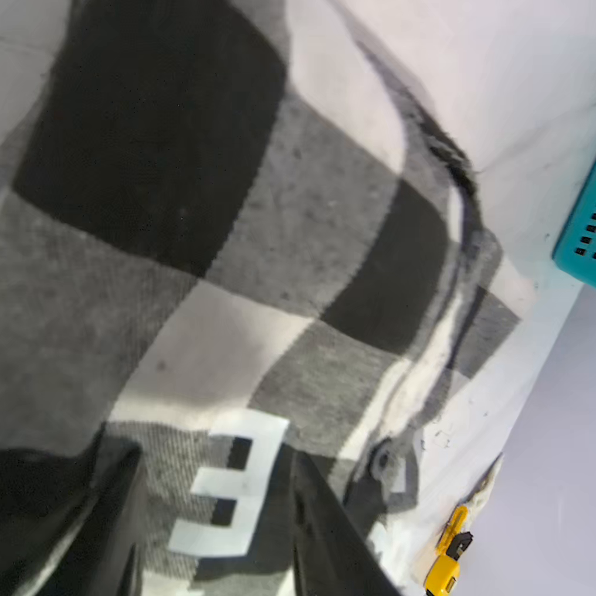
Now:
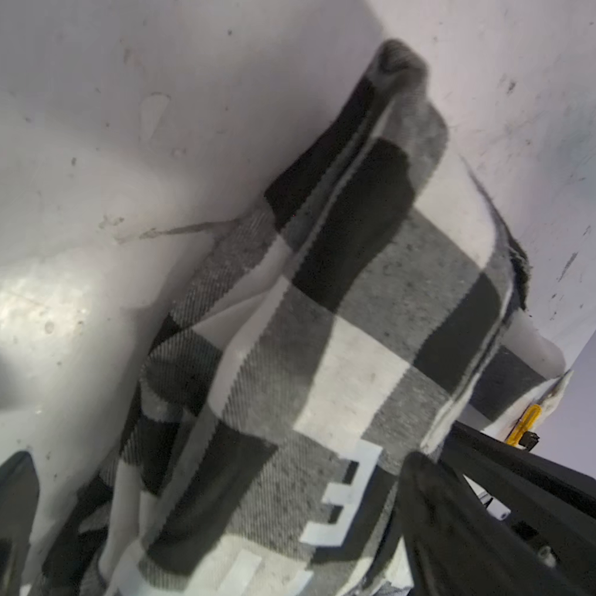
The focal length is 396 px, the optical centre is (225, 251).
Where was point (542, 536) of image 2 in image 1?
out of view
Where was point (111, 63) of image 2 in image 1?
out of view
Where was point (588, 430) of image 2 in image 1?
[526, 513]
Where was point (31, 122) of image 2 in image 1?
out of view
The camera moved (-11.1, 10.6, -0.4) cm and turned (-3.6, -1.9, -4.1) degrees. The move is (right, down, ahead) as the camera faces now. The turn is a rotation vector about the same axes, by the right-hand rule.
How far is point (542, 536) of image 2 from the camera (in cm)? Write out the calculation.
Match in image 1: out of view, so can't triangulate
Estimated depth ≈ 17.0 cm
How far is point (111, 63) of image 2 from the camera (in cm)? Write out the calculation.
Match in image 1: out of view, so can't triangulate
Estimated depth ≈ 8.3 cm
